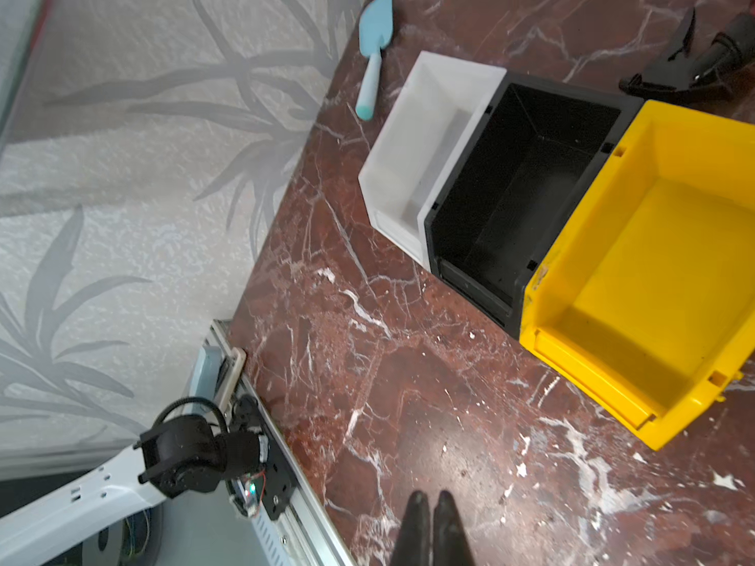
jaw tips to the yellow bin near (x=664, y=297) forward along the approach axis: 179 mm
required lateral move for the yellow bin near (x=664, y=297): right
